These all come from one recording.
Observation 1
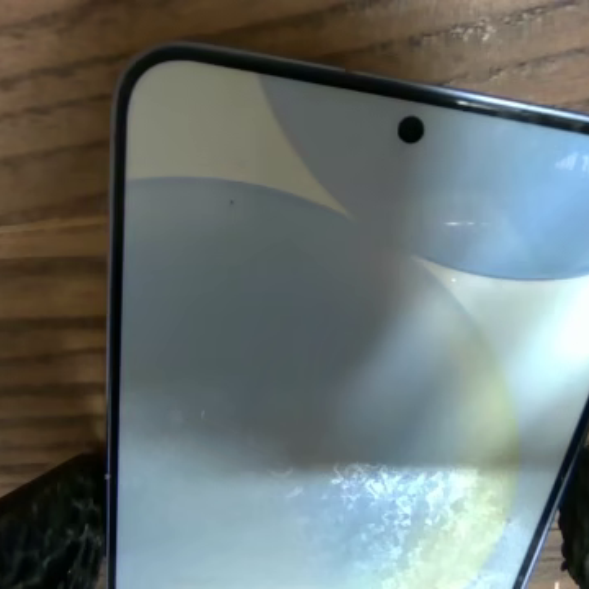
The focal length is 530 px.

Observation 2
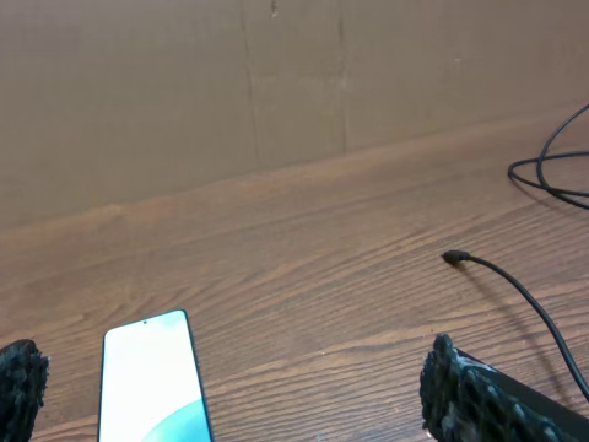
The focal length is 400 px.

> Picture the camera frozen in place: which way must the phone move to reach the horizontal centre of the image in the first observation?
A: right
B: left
B
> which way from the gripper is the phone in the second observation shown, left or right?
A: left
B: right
A
